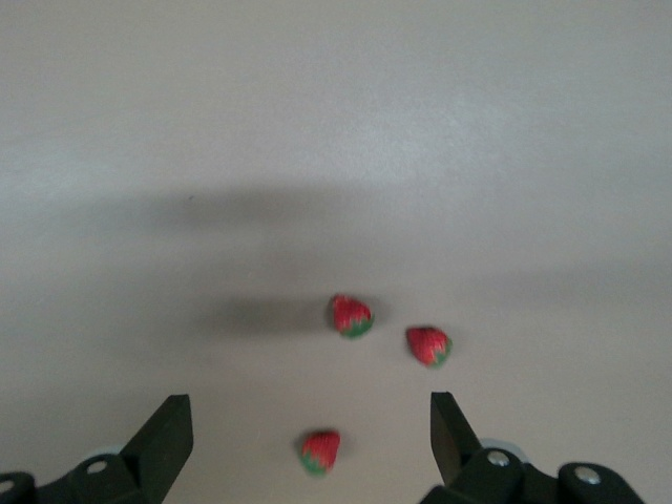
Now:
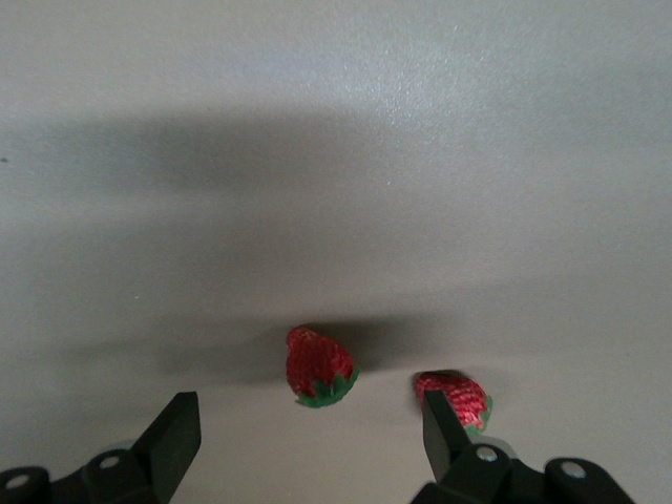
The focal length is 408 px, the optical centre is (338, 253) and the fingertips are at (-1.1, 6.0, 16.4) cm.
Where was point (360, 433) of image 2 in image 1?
[374, 366]
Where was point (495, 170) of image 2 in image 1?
[451, 209]
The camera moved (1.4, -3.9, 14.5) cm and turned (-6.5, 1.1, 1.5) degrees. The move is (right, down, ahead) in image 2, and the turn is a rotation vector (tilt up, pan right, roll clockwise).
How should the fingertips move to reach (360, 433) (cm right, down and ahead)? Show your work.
Match in image 1: (374, 366)
Lens distortion: small
With the camera's turn undone = (374, 366) rotated by (6.5, -1.1, -1.5) degrees = (368, 317)
Parallax in y = 317 - 433 = -116 px
Pixels from centre = 317 - 253 = 64 px
Depth = (focal length * move down - pixels from centre * move ahead) / parallax = (408 * (-3.9) - 64 * 14.5) / (-116) = (-1591.2 - 928) / (-116) = -2519.2 / (-116) = 21.7 cm
Right of the camera = (x - centre x) * depth / focal length = (360 - 338) * 21.7 / 408 = 1.2 cm
Down from the camera = (y - centre y) * depth / focal length = (433 - 253) * 21.7 / 408 = 9.6 cm
From the fingertips = (right, down, depth) - fingertips = (1.2, 9.6, 21.7) - (-1.1, 6.0, 16.4) = (2.3, 3.6, 5.3) cm
Between the fingers? no
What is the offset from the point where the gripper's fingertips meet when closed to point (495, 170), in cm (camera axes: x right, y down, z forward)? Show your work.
Match in image 1: (451, 209)
Lens distortion: small
With the camera's turn undone = (451, 209) rotated by (6.5, -1.1, -1.5) degrees = (443, 159)
Parallax in x = 443 - 495 = -52 px
Pixels from centre = 443 - 338 = 105 px
Depth = (focal length * move right - pixels from centre * move ahead) / parallax = (408 * 1.4 - 105 * 14.5) / (-52) = (571.2 - 1522.5) / (-52) = -951.3 / (-52) = 18.3 cm
Right of the camera = (x - centre x) * depth / focal length = (495 - 338) * 18.3 / 408 = 7.0 cm
Down from the camera = (y - centre y) * depth / focal length = (170 - 253) * 18.3 / 408 = -3.7 cm
From the fingertips = (right, down, depth) - fingertips = (7.0, -3.7, 18.3) - (-1.1, 6.0, 16.4) = (8.1, -9.7, 1.9) cm
Between the fingers? no
